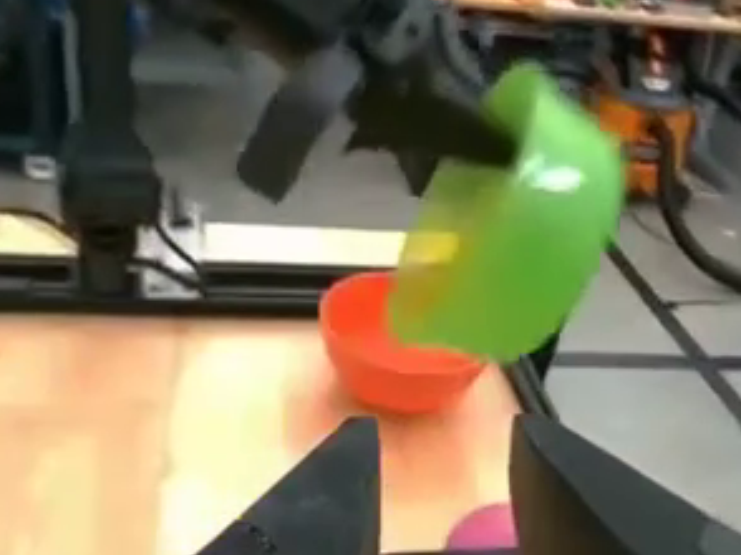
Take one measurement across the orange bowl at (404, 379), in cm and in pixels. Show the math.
Physical size: about 13.7 cm
Opposite edges: (329, 294), (445, 406)
Apparent size = sqrt((445 - 329)^2 + (406 - 294)^2) = 161 px
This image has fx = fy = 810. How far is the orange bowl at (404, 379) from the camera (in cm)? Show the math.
Distance = focal length * physical size / apparent size = 810 * 13.7 / 161 = 68.9 cm
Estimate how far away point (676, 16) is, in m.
2.90
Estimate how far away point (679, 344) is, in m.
2.38
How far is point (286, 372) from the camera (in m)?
0.70
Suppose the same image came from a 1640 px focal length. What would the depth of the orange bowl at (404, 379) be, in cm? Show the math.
Distance = focal length * physical size / apparent size = 1640 * 13.7 / 161 = 139.6 cm
